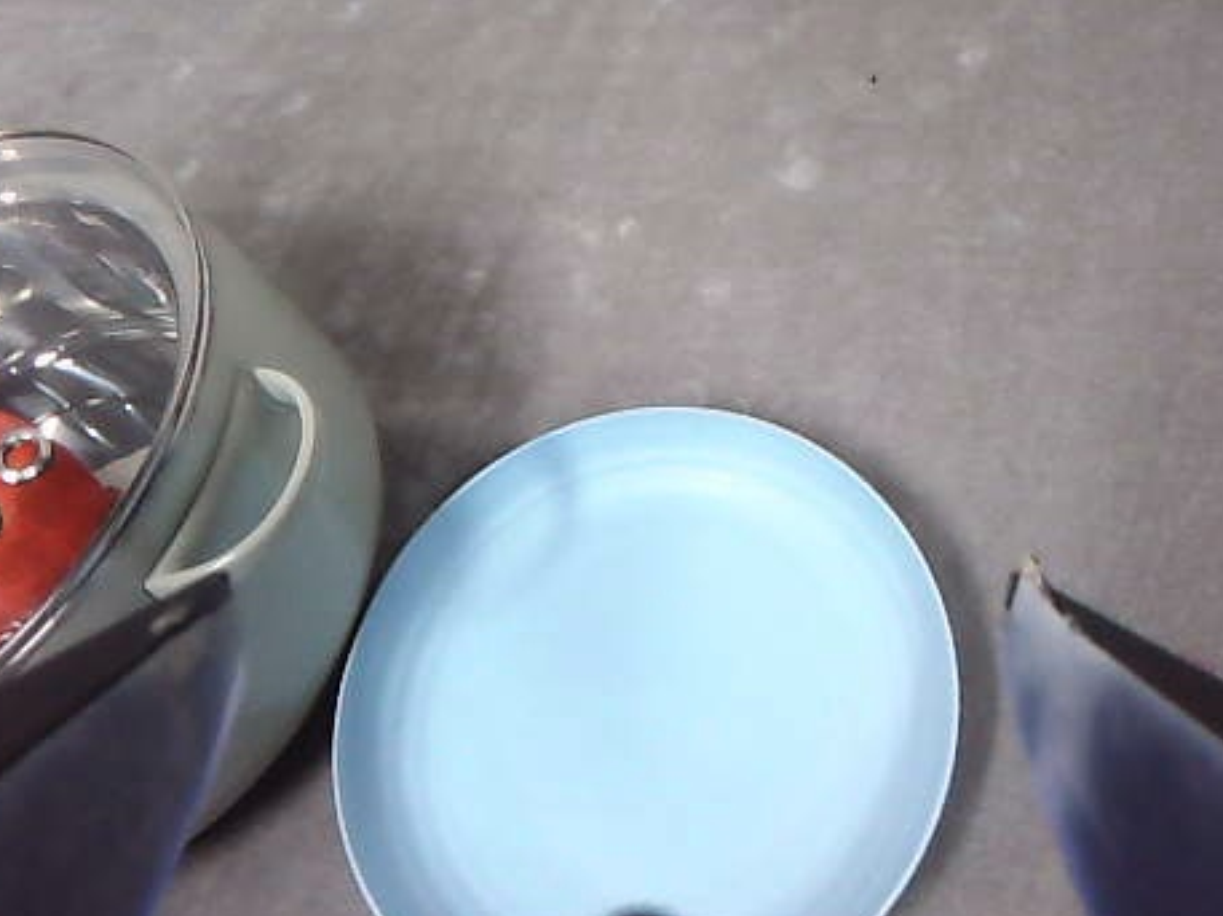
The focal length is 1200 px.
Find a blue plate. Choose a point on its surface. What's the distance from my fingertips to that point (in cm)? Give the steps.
Where the fingertips would meet: pixel (622, 604), depth ≈ 13.4 cm
Blue plate: pixel (651, 681), depth ≈ 40.0 cm
Forward = object depth - fingertip depth = 40.0 - 13.4 = 26.6 cm
Right of the fingertips ≈ 0.9 cm
Down from the fingertips ≈ 7.7 cm
Straight-line distance = sqrt(forward^2 + right^2 + down^2) = sqrt(26.6^2 + 0.9^2 + 7.7^2) = 27.7 cm
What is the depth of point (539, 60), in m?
0.58
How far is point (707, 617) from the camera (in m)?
0.41
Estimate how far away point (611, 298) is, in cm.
49.2
